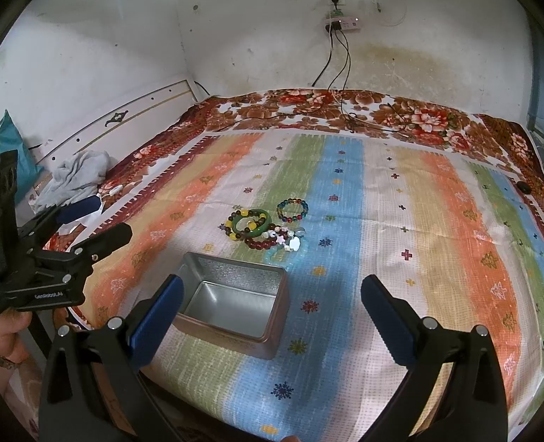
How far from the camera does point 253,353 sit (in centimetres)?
21.0

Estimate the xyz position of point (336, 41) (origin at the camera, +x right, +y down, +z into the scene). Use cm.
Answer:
(30.8, -86.8, 74.3)

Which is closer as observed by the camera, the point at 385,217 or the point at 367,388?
the point at 367,388

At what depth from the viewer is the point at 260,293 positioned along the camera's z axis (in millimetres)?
286

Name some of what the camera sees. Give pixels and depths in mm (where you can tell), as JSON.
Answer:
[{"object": "multicoloured bead bracelet", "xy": [292, 210]}, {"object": "dark red bead bracelet", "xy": [263, 244]}, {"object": "floral blanket", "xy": [344, 109], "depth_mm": 828}, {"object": "wall socket", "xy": [344, 23]}]

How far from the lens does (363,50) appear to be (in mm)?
726

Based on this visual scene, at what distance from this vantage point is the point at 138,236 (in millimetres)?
406

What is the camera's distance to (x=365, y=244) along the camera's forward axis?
1.088 ft

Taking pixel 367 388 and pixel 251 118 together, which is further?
pixel 251 118

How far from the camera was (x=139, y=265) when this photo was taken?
13.48 inches

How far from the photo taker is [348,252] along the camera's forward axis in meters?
0.325

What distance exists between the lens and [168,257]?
0.354 meters

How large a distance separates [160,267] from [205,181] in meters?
0.273

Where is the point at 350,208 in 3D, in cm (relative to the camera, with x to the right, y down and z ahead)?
(15.1, -2.3, 39.7)

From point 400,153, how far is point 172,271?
0.660 meters

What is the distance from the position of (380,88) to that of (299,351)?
3.688 feet

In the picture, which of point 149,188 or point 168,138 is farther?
point 168,138

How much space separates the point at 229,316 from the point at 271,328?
100 millimetres
